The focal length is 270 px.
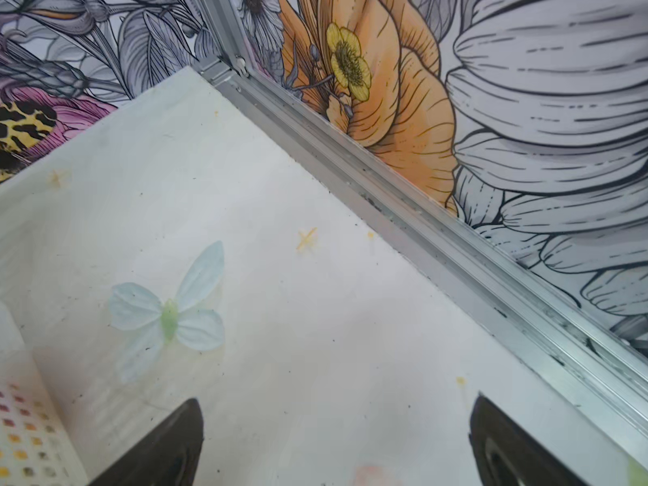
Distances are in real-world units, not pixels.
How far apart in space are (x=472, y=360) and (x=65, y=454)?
28.0cm

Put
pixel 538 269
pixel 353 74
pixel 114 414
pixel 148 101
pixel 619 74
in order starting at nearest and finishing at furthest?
pixel 619 74 → pixel 114 414 → pixel 538 269 → pixel 353 74 → pixel 148 101

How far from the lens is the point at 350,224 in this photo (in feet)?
0.759

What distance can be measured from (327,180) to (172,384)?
0.649ft

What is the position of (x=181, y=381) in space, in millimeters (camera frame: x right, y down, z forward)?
(-102, 93, 195)

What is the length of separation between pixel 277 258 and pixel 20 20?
35.4cm

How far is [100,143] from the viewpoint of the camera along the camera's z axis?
34.1cm

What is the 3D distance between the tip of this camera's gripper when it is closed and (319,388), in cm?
9.4

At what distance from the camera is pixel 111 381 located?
20.4 centimetres

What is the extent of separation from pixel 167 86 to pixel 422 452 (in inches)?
17.93

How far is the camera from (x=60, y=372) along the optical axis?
0.705ft

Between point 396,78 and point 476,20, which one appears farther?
point 396,78

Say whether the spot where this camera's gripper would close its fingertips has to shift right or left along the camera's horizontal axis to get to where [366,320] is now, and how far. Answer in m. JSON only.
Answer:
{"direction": "right", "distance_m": 0.028}

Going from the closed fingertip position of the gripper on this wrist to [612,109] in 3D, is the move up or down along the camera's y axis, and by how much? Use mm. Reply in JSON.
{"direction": "up", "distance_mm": 117}

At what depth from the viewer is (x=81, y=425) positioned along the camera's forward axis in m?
0.193

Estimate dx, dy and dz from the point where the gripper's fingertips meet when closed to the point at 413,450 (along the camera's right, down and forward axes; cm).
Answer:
(5.0, 6.0, 6.2)

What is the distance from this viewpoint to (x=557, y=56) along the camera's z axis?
5.41 inches

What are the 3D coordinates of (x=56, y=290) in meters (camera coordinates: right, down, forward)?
(-0.239, 0.040, 0.253)

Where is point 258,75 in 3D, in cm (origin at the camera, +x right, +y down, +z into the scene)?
(-9.2, -22.3, 40.6)

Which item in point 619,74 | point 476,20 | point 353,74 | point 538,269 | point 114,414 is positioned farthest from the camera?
point 353,74

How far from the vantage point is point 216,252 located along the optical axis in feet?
0.793

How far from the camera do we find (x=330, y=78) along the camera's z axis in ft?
0.993

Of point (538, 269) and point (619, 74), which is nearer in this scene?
point (619, 74)

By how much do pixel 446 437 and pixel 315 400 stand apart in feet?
0.270

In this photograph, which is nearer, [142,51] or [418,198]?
[418,198]

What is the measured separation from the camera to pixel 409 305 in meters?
0.193

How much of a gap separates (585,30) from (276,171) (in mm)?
224
